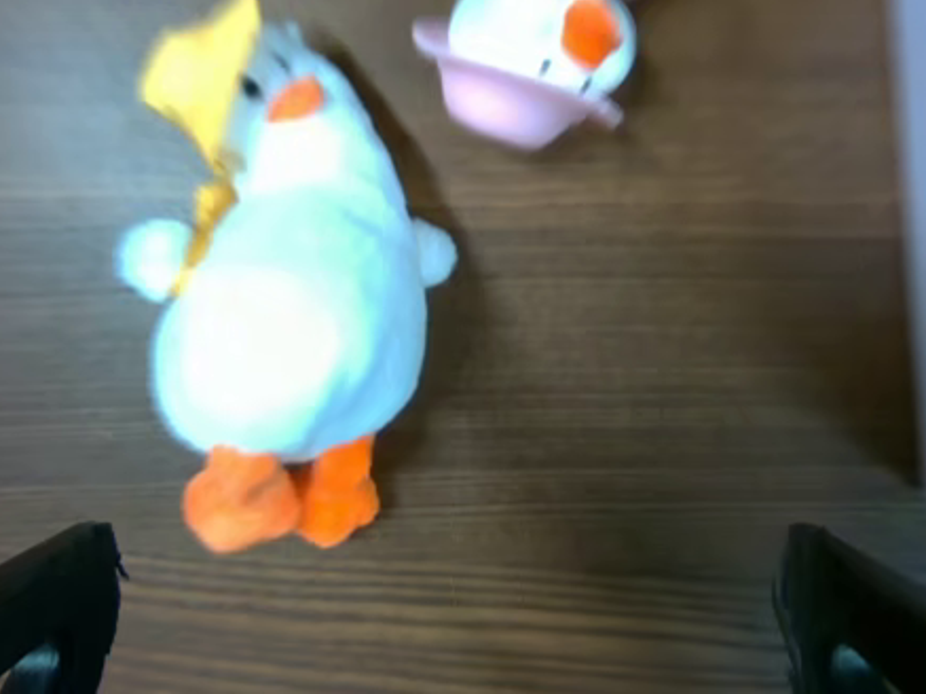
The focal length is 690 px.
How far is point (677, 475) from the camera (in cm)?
23.7
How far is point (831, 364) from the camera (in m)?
0.233
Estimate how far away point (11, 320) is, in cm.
24.4
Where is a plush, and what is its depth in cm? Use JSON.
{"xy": [292, 278], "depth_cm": 17.2}
